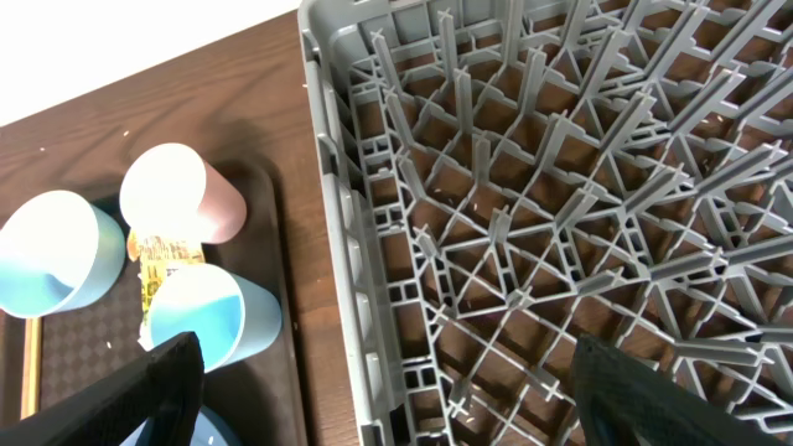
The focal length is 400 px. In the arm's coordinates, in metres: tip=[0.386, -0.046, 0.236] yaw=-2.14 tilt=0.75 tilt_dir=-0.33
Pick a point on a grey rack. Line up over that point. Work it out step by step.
Grey rack: pixel (552, 134)
Where the gripper would land: (455, 350)
Error right in the picture ≈ 0.075 m
Error up in the picture ≈ 0.143 m
Picture right, in the arm's axes = (cos(yaw), sin(yaw)) = (cos(-2.14), sin(-2.14)) = (-0.539, -0.842)
Picture up, in the arm's axes = (-sin(yaw), cos(yaw)) = (0.842, -0.539)
Move = error right × picture right + error up × picture up = 0.075 × (-0.539, -0.842) + 0.143 × (0.842, -0.539) = (0.080, -0.140) m
Goal = tip + move = (0.386, -0.046) + (0.080, -0.140) = (0.466, -0.186) m
Distance to move = √(0.080² + (-0.140)²) = 0.161 m
Lined up before moving (within 0.02 m)? 0.161 ≥ 0.02, so no
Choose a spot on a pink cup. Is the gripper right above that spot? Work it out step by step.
Pink cup: pixel (182, 203)
Where the gripper would land: (455, 350)
Error right in the picture ≈ -0.207 m
Error up in the picture ≈ 0.110 m
Picture right, in the arm's axes = (cos(yaw), sin(yaw)) = (cos(-2.14), sin(-2.14)) = (-0.539, -0.842)
Picture up, in the arm's axes = (-sin(yaw), cos(yaw)) = (0.842, -0.539)
Move = error right × picture right + error up × picture up = -0.207 × (-0.539, -0.842) + 0.110 × (0.842, -0.539) = (0.204, 0.115) m
Goal = tip + move = (0.386, -0.046) + (0.204, 0.115) = (0.590, 0.069) m
Distance to move = √(0.204² + 0.115²) = 0.234 m
Lined up (within 0.02 m)? 0.234 ≥ 0.02, so no
